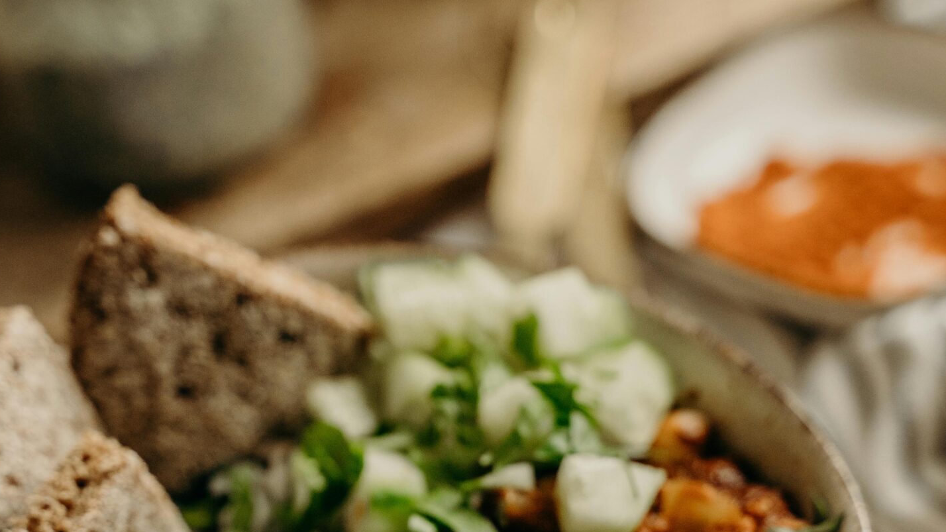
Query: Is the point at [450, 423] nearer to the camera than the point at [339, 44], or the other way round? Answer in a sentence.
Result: That's the point at [450, 423].
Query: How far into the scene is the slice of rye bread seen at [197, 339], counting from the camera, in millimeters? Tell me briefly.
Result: Estimated at 390 mm.
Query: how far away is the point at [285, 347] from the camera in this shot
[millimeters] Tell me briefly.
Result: 392 mm or so.
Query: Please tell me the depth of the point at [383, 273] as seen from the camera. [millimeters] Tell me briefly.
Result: Maybe 402 mm.
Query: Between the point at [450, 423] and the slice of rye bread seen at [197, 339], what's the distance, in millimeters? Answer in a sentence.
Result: I get 47 mm.
